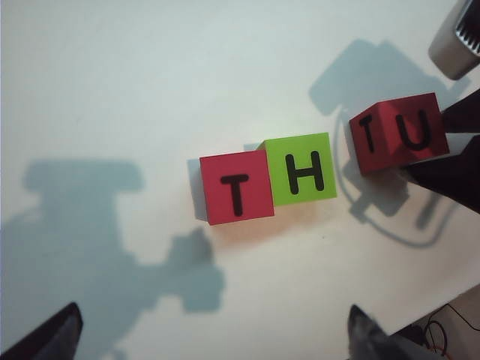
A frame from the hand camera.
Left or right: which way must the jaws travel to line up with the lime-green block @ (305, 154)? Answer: Right.
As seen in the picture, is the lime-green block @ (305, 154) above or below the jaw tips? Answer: Above.
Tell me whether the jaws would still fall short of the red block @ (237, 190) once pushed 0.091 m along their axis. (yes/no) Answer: Yes.
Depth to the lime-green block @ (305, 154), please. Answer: 0.259 m.
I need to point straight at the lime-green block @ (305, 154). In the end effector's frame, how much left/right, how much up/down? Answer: Right: 0.053 m, then down: 0.028 m.
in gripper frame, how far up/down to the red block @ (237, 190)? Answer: Down: 0.047 m.
